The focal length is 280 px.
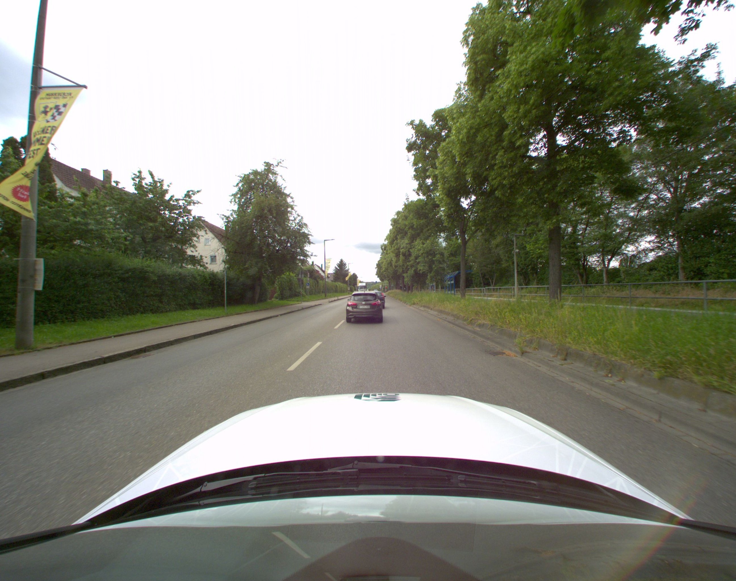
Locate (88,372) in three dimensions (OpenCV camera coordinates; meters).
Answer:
(-6.07, 1.77, 5.88)

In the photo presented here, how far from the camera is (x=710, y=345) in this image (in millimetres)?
3371

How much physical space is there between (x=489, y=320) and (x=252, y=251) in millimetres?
21420

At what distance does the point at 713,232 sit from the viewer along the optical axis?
57.1ft

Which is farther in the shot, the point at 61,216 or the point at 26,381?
the point at 61,216

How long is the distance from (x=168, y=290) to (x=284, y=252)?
1038 centimetres

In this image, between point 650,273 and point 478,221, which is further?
point 650,273

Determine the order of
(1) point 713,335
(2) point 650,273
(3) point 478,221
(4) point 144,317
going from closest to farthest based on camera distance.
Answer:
(1) point 713,335 < (3) point 478,221 < (4) point 144,317 < (2) point 650,273

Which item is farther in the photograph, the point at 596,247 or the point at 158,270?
the point at 596,247

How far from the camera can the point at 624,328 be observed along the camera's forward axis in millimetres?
4892

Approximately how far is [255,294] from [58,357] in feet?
61.5

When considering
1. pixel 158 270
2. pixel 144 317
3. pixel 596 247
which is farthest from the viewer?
pixel 596 247

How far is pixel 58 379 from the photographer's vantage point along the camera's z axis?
547 centimetres

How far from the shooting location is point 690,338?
3991mm

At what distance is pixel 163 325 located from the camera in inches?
469

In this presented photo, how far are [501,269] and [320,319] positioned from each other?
132 feet

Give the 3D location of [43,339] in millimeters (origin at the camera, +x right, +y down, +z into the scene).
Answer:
(-9815, 1482, 8206)

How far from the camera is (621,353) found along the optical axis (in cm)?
436

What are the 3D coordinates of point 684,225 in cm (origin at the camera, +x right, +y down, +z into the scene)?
(2026, -410, 1790)

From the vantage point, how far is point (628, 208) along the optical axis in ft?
72.9

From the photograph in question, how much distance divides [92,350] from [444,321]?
494 inches

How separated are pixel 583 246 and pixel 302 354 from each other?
3036 centimetres

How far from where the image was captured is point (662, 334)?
4321mm
